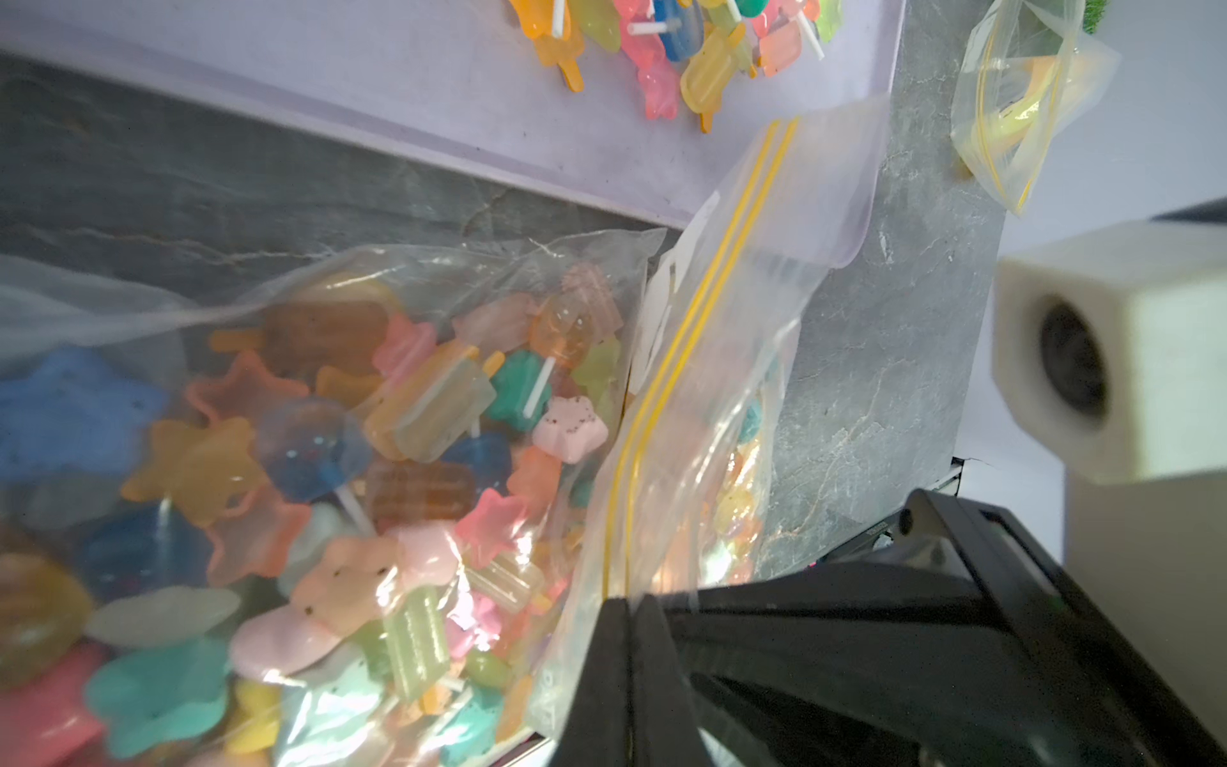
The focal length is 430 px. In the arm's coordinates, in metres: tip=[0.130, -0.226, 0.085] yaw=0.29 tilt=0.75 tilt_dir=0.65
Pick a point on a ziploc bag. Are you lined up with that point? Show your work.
Ziploc bag: at (1037, 70)
Where the gripper would land if it went straight down: (523, 536)
Offset right in the image ≈ 0.398 m
Offset up in the image ≈ 0.201 m
Image right, in the arm's axes = (cos(yaw), sin(yaw)) = (cos(0.29), sin(0.29)) = (0.958, 0.286)
Image up, in the arm's axes = (-sin(yaw), cos(yaw)) = (-0.286, 0.958)
Move = offset right · image right + offset up · image up = 0.398 · (0.958, 0.286) + 0.201 · (-0.286, 0.958) = (0.324, 0.306) m
New position = tip + move = (0.130, -0.226) + (0.324, 0.306) = (0.454, 0.080) m
Length of the move = √(0.324² + 0.306²) = 0.446 m
Lined up (within 0.02 m)? 0.446 ≥ 0.02, so no
